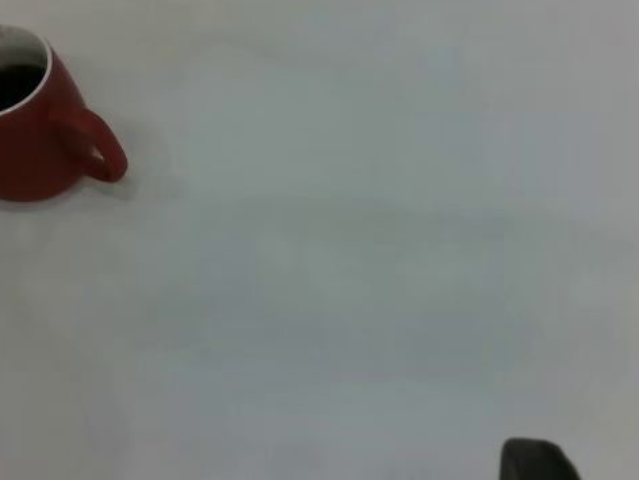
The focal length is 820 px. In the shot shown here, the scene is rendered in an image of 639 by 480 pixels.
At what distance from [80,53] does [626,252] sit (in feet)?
1.422

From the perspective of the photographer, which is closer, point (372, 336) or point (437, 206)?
point (372, 336)

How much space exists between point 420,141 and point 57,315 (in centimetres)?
28.4

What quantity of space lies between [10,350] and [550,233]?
1.197 feet

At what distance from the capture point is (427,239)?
0.565m

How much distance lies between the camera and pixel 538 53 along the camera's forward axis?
66.0 cm

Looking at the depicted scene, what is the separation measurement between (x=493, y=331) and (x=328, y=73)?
24.5 cm

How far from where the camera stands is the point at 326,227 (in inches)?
22.40

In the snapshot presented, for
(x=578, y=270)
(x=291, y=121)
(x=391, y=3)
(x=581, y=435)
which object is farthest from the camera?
(x=391, y=3)

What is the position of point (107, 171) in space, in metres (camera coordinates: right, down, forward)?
(-0.145, -0.047, 0.565)

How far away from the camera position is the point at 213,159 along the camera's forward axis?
60.1 cm

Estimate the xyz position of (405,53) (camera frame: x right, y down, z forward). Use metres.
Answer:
(0.068, -0.147, 0.659)

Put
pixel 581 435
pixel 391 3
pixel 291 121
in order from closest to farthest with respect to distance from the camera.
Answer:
pixel 581 435, pixel 291 121, pixel 391 3

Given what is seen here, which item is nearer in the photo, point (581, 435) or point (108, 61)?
point (581, 435)

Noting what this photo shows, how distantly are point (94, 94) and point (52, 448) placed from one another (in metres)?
0.277

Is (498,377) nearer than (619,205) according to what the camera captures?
Yes

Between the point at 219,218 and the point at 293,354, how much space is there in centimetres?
11.6

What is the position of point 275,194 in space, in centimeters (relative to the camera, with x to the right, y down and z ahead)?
(-3.1, -3.2, 58.4)

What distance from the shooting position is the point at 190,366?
513 millimetres

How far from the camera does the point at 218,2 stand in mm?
688

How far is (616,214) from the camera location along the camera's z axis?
579mm

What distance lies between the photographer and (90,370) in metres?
0.512

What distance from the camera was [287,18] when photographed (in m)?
0.679
